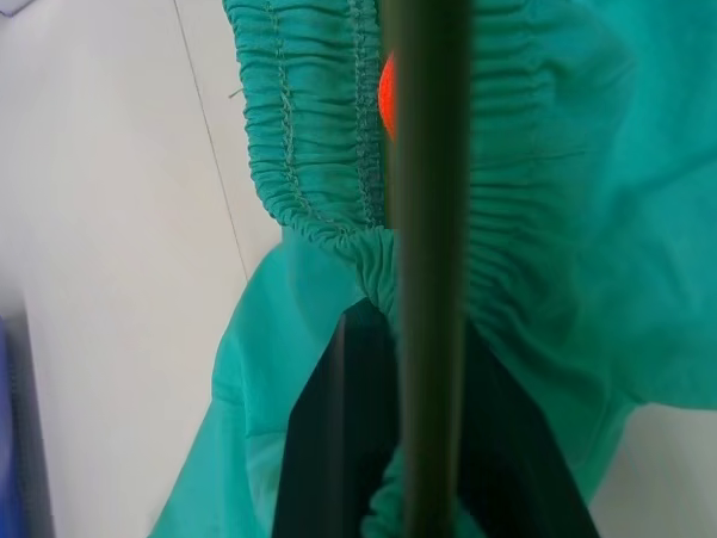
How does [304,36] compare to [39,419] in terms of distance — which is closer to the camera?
[304,36]

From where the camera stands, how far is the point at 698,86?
119mm

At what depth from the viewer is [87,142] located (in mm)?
282

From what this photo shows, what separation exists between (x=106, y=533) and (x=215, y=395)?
14.7 cm

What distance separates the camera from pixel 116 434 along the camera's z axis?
259mm

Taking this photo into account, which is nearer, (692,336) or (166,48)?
(692,336)

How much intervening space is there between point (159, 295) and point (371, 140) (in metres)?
0.17

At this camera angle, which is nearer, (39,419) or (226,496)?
(226,496)

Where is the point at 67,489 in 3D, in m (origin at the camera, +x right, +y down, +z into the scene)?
(-0.183, 0.139, 0.290)

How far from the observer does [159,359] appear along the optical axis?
238mm

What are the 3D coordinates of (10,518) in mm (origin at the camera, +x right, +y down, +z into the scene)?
(-211, 152, 280)

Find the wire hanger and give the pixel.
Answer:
[428, 340]

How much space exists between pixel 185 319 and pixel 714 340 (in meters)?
0.20

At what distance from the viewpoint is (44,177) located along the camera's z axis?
313 mm

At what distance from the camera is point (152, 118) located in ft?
0.81

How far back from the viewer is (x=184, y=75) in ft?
0.76

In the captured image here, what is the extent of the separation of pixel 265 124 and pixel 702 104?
109 mm

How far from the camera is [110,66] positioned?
0.27 meters
